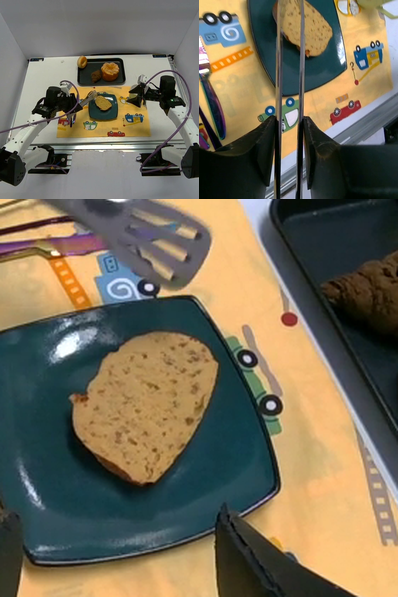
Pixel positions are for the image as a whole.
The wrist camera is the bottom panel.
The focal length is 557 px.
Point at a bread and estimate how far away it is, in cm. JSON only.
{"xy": [142, 405], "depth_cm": 36.4}
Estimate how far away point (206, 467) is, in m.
0.363
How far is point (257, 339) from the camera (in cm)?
43.3
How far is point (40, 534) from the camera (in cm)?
33.9
